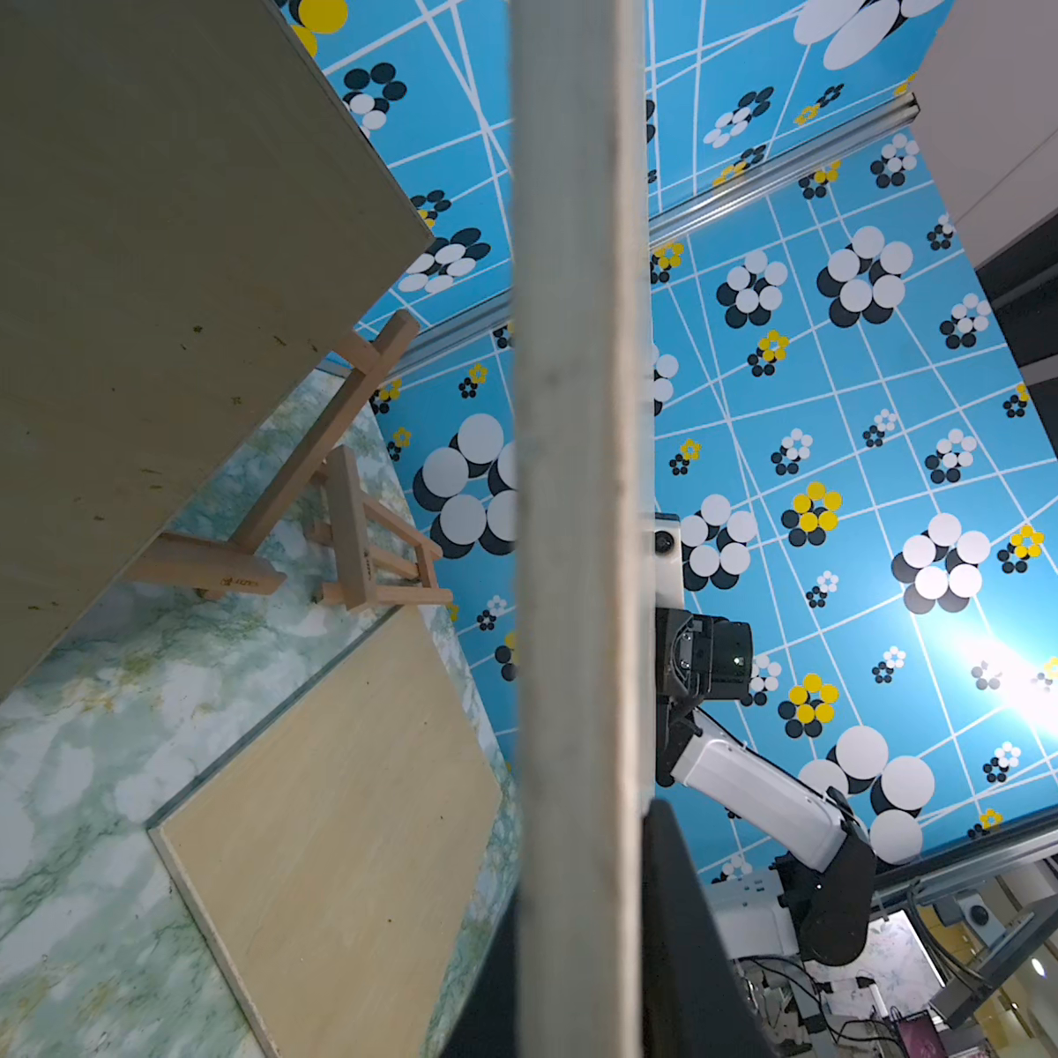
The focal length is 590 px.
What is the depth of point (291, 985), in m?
0.420
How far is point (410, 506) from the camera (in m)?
0.980
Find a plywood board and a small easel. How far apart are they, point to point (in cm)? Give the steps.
Plywood board: at (320, 850), depth ≈ 49.1 cm
Small easel: at (220, 567), depth ≈ 42.9 cm
Gap across the image ≈ 23.2 cm
Depth gap = 49.1 - 42.9 = 6.2 cm
Straight-line distance = √(gap across the image² + depth gap²) = √(23.2² + 6.2²) = 24.0 cm
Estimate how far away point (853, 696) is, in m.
0.900
